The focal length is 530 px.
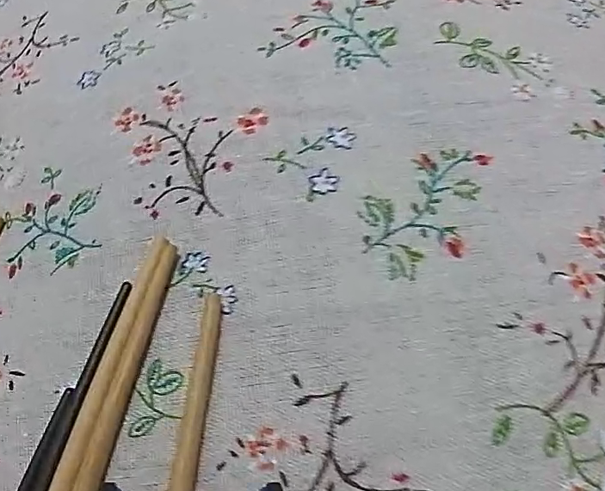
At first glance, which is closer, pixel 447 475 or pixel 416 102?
pixel 447 475

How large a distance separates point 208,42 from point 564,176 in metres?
0.133

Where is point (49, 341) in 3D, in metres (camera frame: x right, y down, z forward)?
(-0.075, 0.027, 0.143)

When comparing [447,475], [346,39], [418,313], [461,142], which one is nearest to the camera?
[447,475]

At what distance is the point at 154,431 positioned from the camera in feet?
0.421

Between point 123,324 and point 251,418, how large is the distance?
0.145 feet

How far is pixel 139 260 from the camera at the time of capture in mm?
152

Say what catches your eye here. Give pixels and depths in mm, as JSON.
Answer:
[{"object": "single wooden chopstick", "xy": [184, 463], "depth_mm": 123}]

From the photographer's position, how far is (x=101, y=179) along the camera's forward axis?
167 mm

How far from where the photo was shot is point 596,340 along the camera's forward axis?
0.429ft

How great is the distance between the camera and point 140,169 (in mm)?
167

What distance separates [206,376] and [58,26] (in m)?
0.177

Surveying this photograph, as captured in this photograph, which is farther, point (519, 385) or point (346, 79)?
point (346, 79)

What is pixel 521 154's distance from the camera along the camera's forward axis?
0.525ft

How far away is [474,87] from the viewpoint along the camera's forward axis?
6.83 inches

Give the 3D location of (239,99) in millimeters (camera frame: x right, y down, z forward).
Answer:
(-19, -51, 177)

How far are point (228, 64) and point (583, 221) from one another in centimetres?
12.9

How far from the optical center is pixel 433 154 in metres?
0.162
